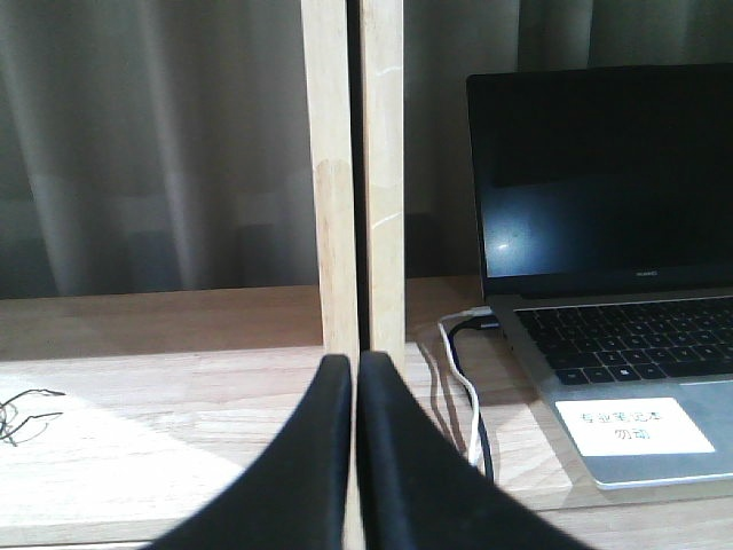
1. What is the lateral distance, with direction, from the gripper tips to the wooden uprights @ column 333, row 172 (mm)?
Left by 7 mm
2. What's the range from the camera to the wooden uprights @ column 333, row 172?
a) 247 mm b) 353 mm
a
